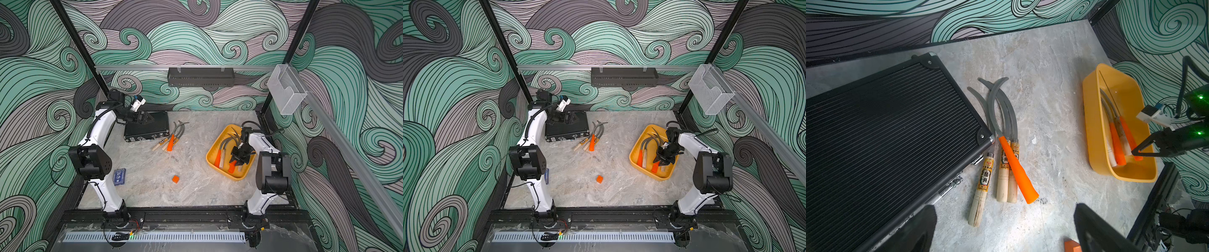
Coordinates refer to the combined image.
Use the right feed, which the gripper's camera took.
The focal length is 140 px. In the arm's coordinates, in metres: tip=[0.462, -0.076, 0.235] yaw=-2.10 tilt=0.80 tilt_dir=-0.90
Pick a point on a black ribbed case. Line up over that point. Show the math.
Black ribbed case: at (882, 130)
Spot straight below the gripper: (967, 181)
Error right in the image ≈ -0.138 m
Error up in the image ≈ 0.078 m
Image right, in the arm's axes = (cos(yaw), sin(yaw)) = (cos(-2.10), sin(-2.10)) = (-0.505, -0.863)
Image up, in the arm's axes = (-sin(yaw), cos(yaw)) = (0.863, -0.505)
Move = error right · image right + error up · image up = -0.138 · (-0.505, -0.863) + 0.078 · (0.863, -0.505) = (0.137, 0.080) m
New position = tip + move = (0.462, -0.076) + (0.137, 0.080) = (0.599, 0.004) m
Distance to move = √(0.137² + 0.080²) = 0.159 m
Lined up to begin with (within 0.02 m)? 0.159 ≥ 0.02, so no
